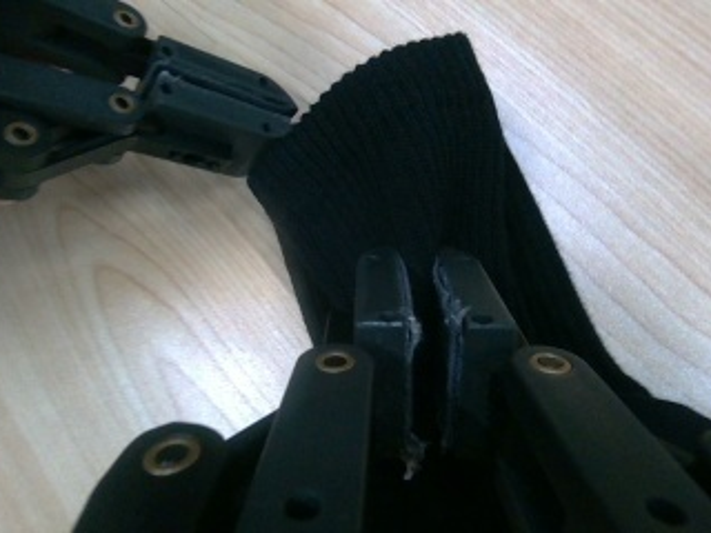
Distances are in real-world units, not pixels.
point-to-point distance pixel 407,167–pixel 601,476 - 7.7 centimetres
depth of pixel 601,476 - 5.0 centimetres
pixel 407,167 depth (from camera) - 11.1 centimetres
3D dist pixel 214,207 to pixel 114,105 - 5.3 centimetres
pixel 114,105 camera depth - 10.4 centimetres
